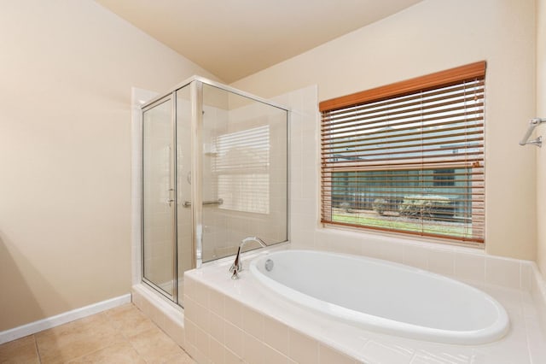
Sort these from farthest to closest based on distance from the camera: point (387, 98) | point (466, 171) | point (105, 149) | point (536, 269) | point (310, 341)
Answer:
point (105, 149) > point (387, 98) > point (466, 171) > point (536, 269) > point (310, 341)

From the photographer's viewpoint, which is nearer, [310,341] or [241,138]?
[310,341]

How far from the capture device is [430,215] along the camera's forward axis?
6.15 feet

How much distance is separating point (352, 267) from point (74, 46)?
2924mm

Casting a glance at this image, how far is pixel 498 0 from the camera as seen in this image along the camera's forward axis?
1.57m

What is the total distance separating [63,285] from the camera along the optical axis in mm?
2207

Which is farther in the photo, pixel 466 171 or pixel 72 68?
pixel 72 68

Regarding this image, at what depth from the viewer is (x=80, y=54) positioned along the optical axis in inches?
90.0

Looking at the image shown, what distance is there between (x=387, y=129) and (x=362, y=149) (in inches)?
10.0

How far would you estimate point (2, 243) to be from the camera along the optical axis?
1951 millimetres

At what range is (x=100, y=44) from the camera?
239 cm

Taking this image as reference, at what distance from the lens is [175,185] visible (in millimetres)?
2170

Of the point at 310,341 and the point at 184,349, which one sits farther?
the point at 184,349

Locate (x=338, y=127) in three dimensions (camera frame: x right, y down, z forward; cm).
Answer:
(58, -48, 236)

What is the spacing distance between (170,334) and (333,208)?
1.65 meters

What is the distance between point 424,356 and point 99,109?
285 centimetres

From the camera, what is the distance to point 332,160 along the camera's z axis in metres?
2.39

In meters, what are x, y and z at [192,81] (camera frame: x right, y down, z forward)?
(-0.59, -0.74, 1.95)

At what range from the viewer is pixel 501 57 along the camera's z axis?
1.57 m

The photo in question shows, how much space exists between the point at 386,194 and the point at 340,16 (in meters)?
1.43

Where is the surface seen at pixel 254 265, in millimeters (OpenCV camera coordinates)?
(-130, 590, 1877)

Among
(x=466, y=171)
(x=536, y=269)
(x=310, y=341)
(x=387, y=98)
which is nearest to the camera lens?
(x=310, y=341)

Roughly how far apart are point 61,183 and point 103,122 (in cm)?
63
